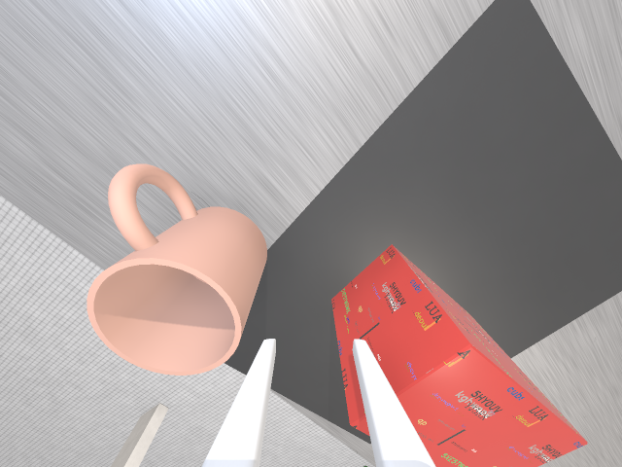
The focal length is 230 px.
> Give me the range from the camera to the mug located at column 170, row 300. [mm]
157 mm
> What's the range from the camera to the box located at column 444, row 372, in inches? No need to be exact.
4 in
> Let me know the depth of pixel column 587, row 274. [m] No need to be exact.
0.20 m
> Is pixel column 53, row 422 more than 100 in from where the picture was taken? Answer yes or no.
No
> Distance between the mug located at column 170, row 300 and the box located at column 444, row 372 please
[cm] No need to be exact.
16 cm
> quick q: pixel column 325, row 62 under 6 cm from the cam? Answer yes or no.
No
